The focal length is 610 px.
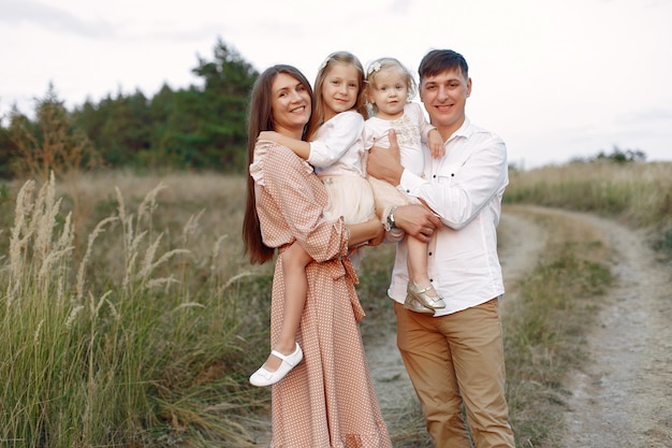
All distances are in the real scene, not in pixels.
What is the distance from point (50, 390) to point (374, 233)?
1984 millimetres

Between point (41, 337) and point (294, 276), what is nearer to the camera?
point (294, 276)

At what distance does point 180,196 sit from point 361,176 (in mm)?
13259

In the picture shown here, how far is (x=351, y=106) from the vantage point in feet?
10.6

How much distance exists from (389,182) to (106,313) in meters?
2.30

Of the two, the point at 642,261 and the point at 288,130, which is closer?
the point at 288,130

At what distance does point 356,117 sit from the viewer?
120 inches

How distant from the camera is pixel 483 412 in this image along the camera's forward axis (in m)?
2.77

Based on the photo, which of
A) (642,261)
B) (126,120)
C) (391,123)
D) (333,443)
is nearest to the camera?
(333,443)

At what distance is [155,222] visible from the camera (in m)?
11.1

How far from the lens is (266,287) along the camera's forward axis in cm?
606

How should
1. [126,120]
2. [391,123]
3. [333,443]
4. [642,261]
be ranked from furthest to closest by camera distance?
[126,120] → [642,261] → [391,123] → [333,443]

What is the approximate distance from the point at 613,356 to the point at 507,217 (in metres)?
11.4

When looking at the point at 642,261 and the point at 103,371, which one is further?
the point at 642,261

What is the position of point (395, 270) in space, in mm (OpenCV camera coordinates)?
(307, 238, 3143)

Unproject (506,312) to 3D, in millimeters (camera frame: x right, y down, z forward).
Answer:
(1815, 939, 6504)

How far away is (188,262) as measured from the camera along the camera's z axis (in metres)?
5.52

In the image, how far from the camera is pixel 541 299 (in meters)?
6.66

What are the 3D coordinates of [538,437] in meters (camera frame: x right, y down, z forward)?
(1.26, 1.33, 3.79)

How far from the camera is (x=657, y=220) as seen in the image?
11.9 metres

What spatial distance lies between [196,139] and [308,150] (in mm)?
24437

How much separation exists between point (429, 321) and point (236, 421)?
1.93m

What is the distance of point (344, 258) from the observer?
288 centimetres
